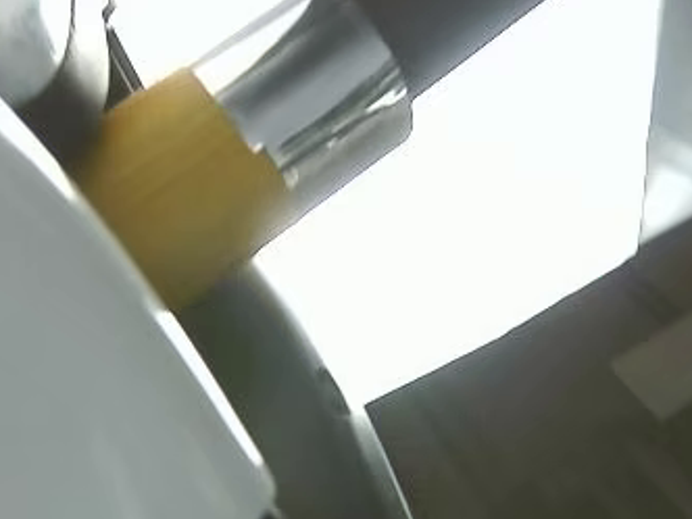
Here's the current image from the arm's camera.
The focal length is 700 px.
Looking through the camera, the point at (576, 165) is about 24.1 in away.
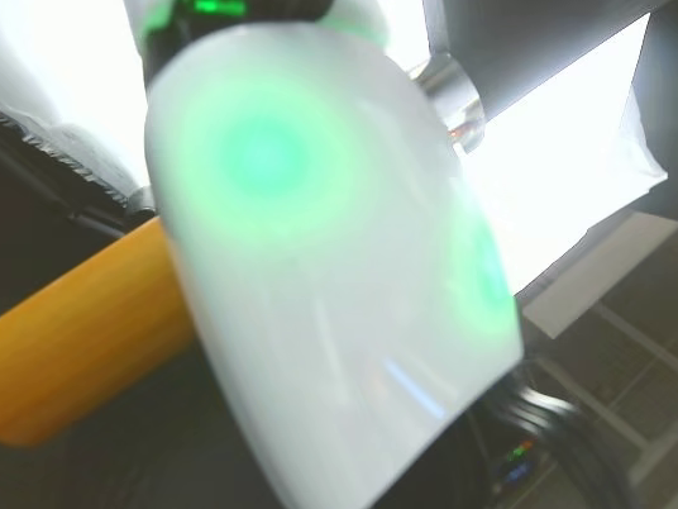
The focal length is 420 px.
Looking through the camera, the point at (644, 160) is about 24.3 in away.
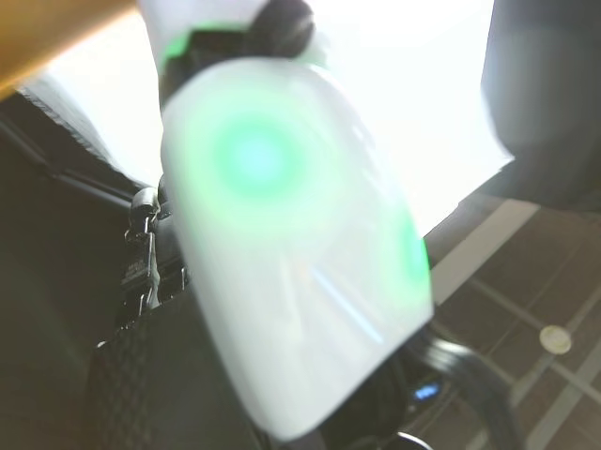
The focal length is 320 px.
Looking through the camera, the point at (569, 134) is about 22.9 in away.
